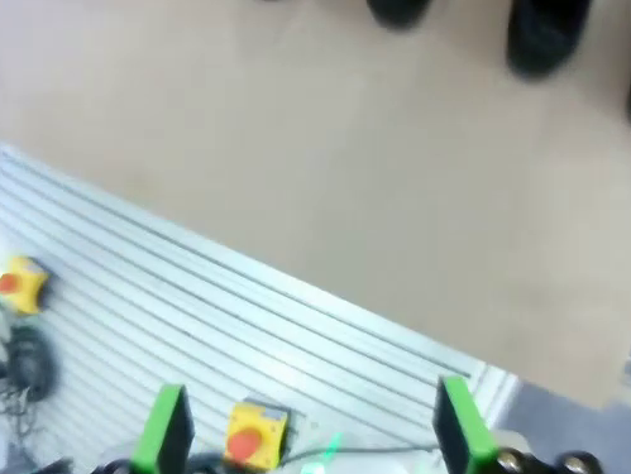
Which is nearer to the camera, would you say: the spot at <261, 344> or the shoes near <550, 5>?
The shoes near <550, 5>
